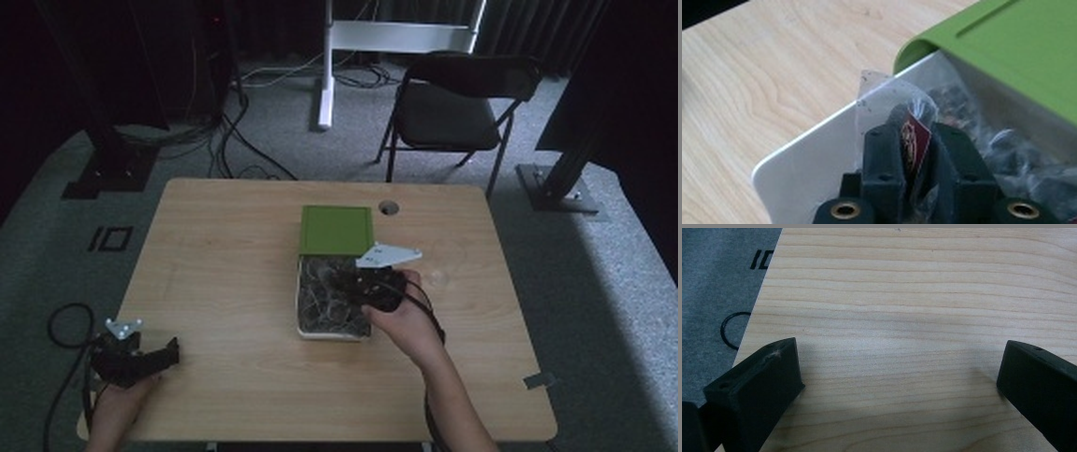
Checking the spot at pixel (x=760, y=133) against the white box at (x=808, y=158), the farther from the camera turns out to be the spot at pixel (x=760, y=133).
In this image, the depth of the spot at pixel (x=1044, y=201) is roughly 5.6 inches.
From the lens, the spot at pixel (x=1028, y=4) is about 7.9 inches away.
Looking through the camera, the spot at pixel (x=941, y=7) is about 17.3 inches away.
